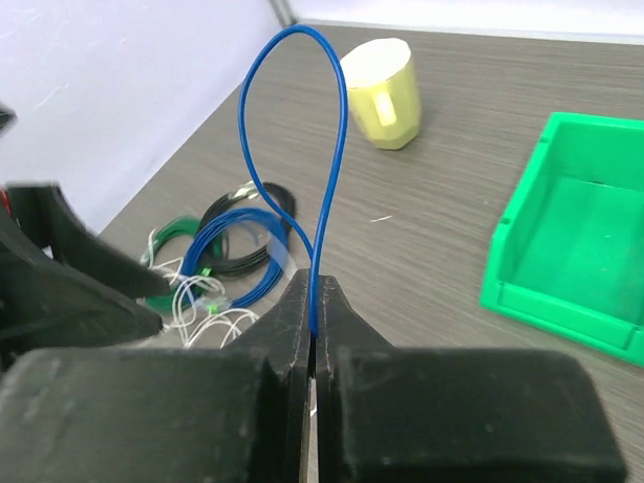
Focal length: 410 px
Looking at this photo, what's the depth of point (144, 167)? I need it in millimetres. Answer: 752 millimetres
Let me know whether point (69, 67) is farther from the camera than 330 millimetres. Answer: Yes
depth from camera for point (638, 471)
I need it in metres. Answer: 0.276 metres
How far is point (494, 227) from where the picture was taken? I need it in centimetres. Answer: 41.0 centimetres
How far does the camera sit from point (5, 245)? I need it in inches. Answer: 8.0 inches
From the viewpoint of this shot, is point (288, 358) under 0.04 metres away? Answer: No
